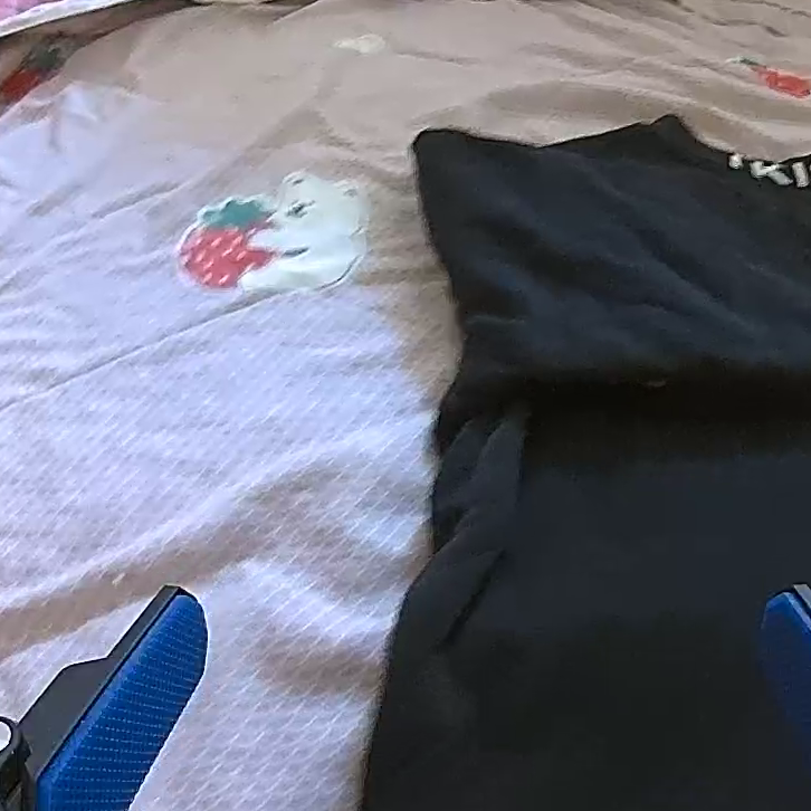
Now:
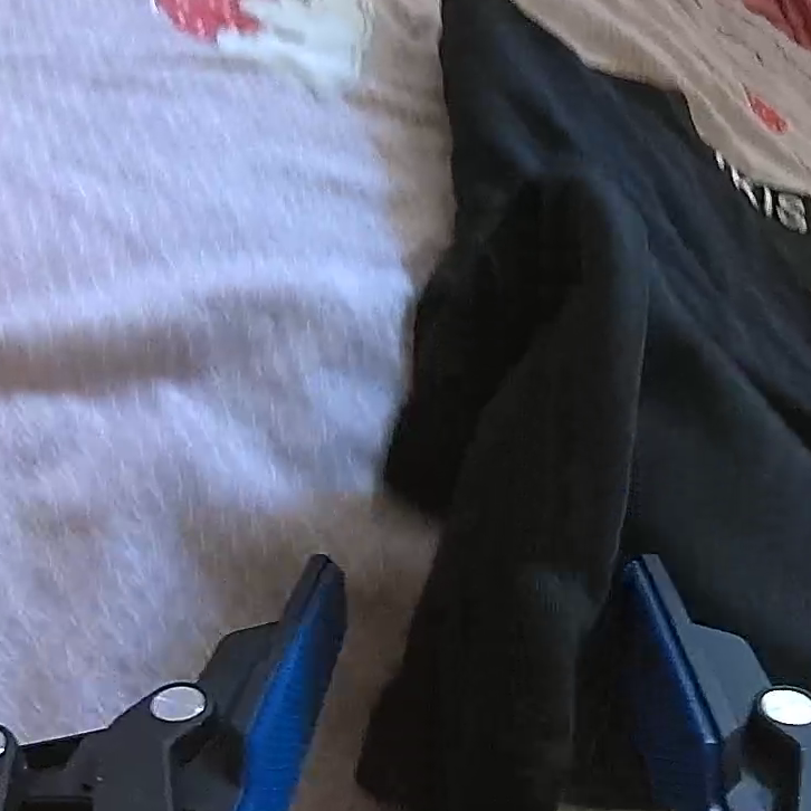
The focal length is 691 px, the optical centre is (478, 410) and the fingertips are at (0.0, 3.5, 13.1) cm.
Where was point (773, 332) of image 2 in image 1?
[805, 312]
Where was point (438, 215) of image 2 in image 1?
[448, 348]
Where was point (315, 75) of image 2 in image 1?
[322, 277]
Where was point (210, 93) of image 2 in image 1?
[240, 331]
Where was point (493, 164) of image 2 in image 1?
[471, 290]
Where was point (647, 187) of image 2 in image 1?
[624, 237]
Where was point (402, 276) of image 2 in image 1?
[425, 413]
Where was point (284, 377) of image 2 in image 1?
[329, 528]
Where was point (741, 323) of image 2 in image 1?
[752, 323]
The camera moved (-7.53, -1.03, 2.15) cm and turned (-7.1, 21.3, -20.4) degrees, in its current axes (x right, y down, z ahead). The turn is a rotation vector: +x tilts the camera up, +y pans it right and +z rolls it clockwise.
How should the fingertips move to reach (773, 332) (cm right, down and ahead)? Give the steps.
Match in image 1: (805, 312)
Lens distortion: large, but it has little effect on this depth
Without the rotation = (805, 312) rotated by (7.1, -21.3, 20.4) degrees = (560, 306)
Parallax in x = 560 - 773 = -213 px
Pixels from centre = 560 - 478 = 82 px
Depth = (focal length * move right - pixels from centre * move ahead) / parallax = (691 * (-7.53) - 82 * 2.15) / (-213) = (-5203.23 - 176.3) / (-213) = -5379.53 / (-213) = 25.3 cm
Right of the camera ~ 11.6 cm
Down from the camera ~ -3.1 cm
Offset = (right, down, depth) - fingertips = (11.6, -3.1, 25.3) - (0.0, 3.5, 13.1) = (11.6, -6.6, 12.2) cm
Between the fingers? no
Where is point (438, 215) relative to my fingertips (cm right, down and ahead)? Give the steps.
Match in image 1: (448, 348)
Lens distortion: small
Without the rotation = (448, 348) rotated by (7.1, -21.3, 20.4) degrees = (219, 196)
Parallax in x = 219 - 438 = -219 px
Pixels from centre = 219 - 478 = -259 px
Depth = (focal length * move right - pixels from centre * move ahead) / parallax = (691 * (-7.53) - (-259) * 2.15) / (-219) = (-5203.23 - (-556.85)) / (-219) = -4646.38 / (-219) = 21.2 cm
Right of the camera ~ -1.3 cm
Down from the camera ~ -6.2 cm
Offset = (right, down, depth) - fingertips = (-1.3, -6.2, 21.2) - (0.0, 3.5, 13.1) = (-1.3, -9.7, 8.1) cm
Between the fingers? no
